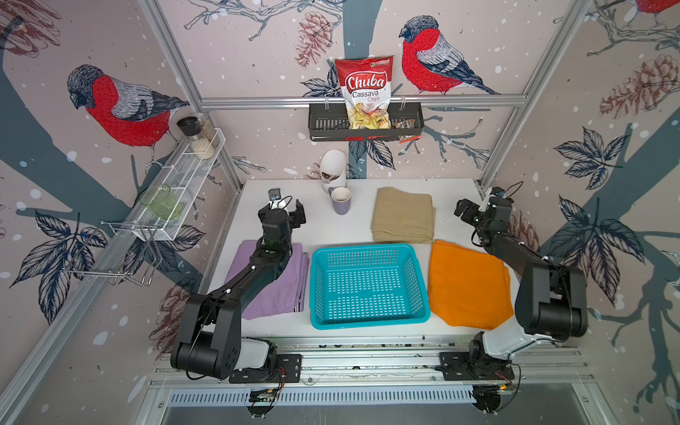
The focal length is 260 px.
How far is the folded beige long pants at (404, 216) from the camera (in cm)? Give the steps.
True span ≈ 25.6 cm
Edge pixels: (373, 213), (435, 219)
Apparent span = √((435 - 373)² + (219 - 213)²) = 62 px
Distance from the camera = focal length × true span / apparent span = 260 × 25.6 / 62 = 107.4 cm
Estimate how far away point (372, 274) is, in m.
0.937
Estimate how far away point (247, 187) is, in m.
1.244
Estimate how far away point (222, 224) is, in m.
1.156
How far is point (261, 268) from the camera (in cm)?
58.8
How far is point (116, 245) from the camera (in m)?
0.599
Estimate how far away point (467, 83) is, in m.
0.935
